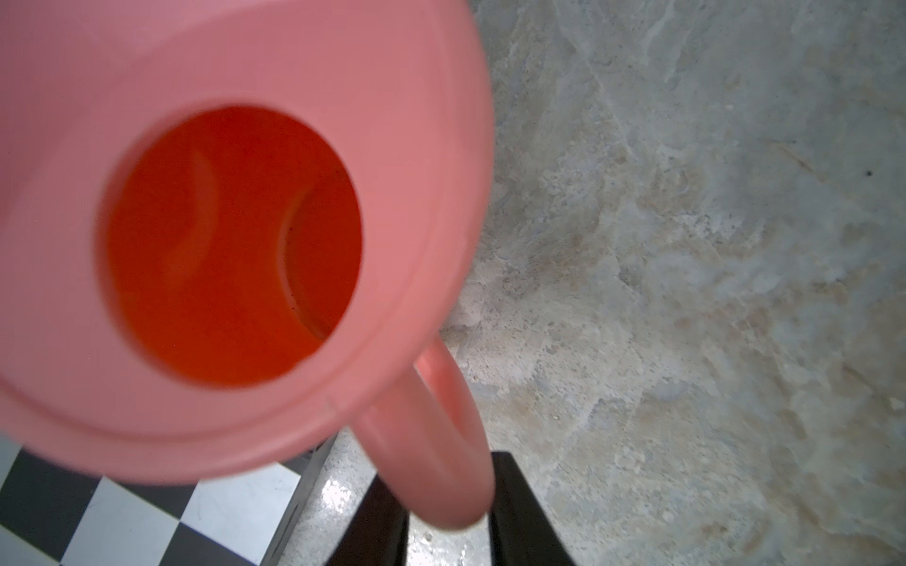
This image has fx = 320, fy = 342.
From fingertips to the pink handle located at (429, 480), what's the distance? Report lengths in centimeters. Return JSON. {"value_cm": 4.3}
